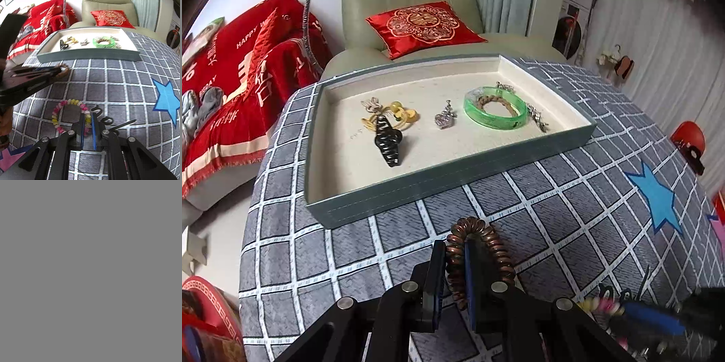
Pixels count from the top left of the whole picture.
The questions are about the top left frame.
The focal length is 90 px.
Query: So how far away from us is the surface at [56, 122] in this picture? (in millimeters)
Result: 130 mm
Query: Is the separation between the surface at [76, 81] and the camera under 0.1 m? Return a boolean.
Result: false
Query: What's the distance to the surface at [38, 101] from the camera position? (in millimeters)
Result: 158 mm
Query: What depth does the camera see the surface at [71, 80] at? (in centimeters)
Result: 18.1 cm
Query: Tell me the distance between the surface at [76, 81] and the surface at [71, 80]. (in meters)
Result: 0.012 m
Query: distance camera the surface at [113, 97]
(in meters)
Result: 0.153 m
